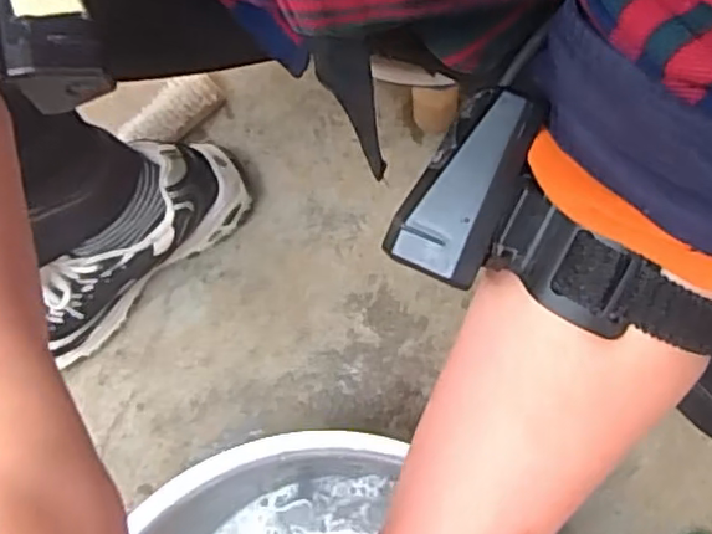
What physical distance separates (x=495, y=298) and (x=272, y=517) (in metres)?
0.419

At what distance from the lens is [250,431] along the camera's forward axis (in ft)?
2.167

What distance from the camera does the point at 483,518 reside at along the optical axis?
260 mm

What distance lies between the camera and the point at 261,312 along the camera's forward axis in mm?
690

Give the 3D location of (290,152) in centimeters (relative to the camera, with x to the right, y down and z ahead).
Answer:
(-5.3, -10.4, 69.9)

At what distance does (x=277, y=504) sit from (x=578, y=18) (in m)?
0.504

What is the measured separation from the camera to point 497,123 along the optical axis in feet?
0.808

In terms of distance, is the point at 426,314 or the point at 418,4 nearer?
the point at 418,4

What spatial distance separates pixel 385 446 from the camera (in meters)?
0.550

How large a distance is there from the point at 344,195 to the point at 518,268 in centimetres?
43.1

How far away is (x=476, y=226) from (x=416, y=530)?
0.112m

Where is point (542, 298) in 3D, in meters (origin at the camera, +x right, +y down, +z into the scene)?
(0.062, 0.010, 0.243)

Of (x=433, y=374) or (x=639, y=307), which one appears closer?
(x=639, y=307)

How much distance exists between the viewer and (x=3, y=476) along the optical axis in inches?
9.25

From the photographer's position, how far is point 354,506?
2.009 feet

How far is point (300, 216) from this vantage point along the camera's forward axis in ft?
2.273

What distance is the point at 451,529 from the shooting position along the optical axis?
266 millimetres

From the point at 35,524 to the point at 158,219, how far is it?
1.386ft

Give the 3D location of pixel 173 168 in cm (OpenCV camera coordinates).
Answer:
(-13.4, -7.8, 62.1)

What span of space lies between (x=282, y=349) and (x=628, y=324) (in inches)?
18.46
